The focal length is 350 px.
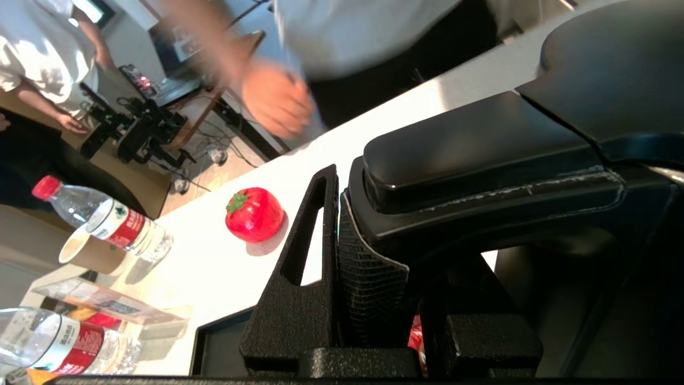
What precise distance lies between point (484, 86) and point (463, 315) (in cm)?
44.9

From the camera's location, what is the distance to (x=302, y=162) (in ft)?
1.86

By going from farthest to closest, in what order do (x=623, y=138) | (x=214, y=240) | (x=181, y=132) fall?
1. (x=181, y=132)
2. (x=214, y=240)
3. (x=623, y=138)

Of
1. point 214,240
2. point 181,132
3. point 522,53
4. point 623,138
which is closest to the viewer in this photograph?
point 623,138

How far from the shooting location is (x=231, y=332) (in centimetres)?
42.8

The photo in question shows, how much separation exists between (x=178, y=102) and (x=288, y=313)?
1.29 metres

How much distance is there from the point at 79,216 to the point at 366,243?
2.000 feet

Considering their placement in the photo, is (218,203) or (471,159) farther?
(218,203)

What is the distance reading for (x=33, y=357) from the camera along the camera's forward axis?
405mm

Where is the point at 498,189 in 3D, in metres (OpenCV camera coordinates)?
(0.031, -0.001, 0.068)

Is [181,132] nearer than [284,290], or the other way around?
[284,290]

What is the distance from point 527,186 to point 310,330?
0.05m

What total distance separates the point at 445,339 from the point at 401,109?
469 mm

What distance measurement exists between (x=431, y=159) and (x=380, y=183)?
0.01 metres

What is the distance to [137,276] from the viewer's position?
624mm

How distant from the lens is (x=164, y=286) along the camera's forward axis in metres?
0.56

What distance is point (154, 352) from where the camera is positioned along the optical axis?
1.594 ft

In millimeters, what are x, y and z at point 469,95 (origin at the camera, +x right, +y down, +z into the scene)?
(173, -135, 464)

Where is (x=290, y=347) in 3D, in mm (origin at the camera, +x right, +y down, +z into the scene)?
(-10, 29, 66)

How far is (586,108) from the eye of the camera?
0.233 feet

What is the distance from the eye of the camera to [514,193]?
6.6cm

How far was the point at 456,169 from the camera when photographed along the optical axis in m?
0.07

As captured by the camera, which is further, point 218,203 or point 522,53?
point 218,203
